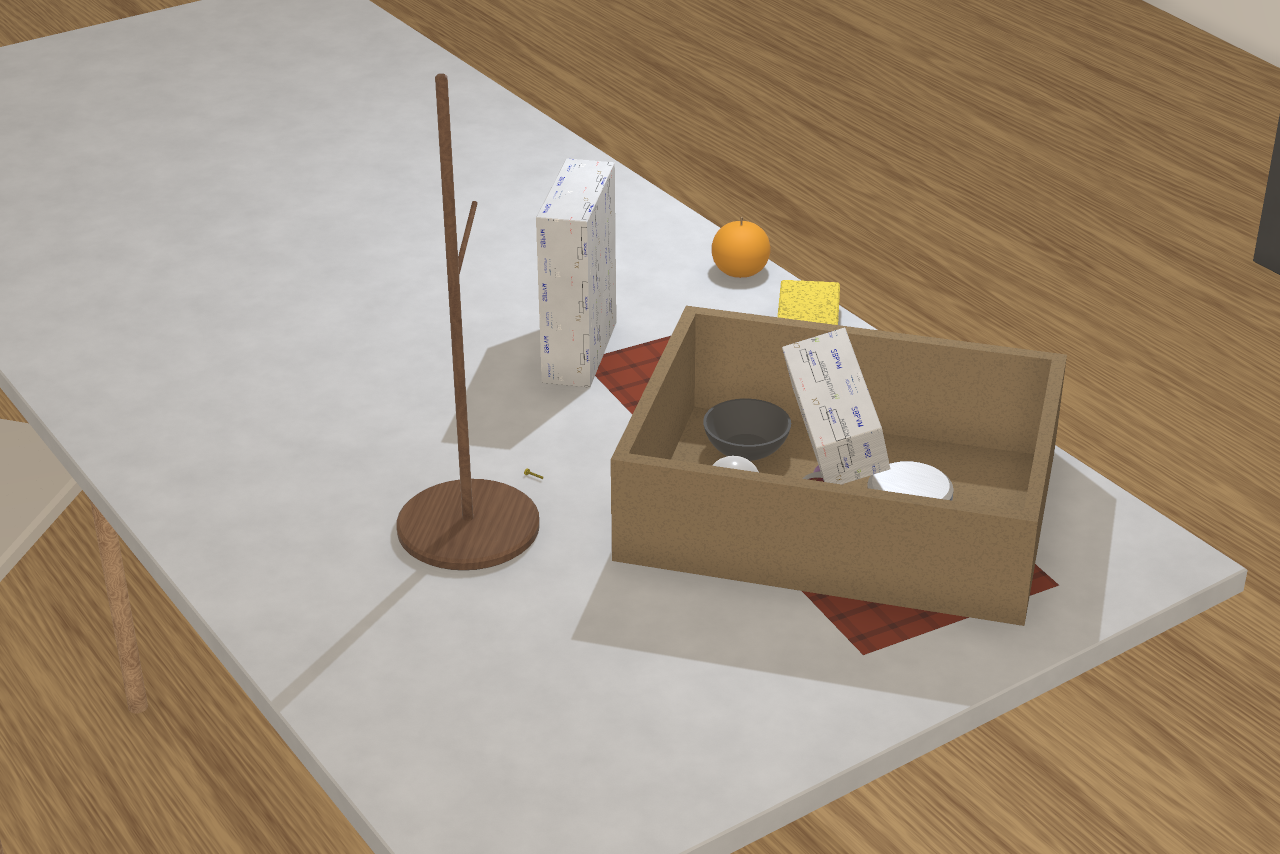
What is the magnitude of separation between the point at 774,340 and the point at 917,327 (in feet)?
5.839

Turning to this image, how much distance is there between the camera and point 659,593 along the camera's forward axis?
77.43 inches

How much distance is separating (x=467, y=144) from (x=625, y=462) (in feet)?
3.194

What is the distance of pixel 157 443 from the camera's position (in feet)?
7.169

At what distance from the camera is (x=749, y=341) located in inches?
85.54

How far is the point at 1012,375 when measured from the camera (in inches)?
83.19

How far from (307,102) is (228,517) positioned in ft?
3.287

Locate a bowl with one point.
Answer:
(747, 428)

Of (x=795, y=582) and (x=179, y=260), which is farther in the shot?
(x=179, y=260)

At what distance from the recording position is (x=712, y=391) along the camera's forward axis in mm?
2219

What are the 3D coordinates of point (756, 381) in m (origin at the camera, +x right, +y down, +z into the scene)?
(0.124, -0.049, 2.197)

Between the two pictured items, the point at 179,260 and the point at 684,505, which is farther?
the point at 179,260

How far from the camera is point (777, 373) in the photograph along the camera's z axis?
2185 millimetres

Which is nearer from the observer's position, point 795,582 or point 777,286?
point 795,582

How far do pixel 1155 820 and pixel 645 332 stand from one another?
1.038 metres

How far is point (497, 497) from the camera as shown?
6.811 feet

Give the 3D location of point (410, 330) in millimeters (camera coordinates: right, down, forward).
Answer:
(-265, -112, 2380)

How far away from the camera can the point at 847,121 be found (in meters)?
4.666
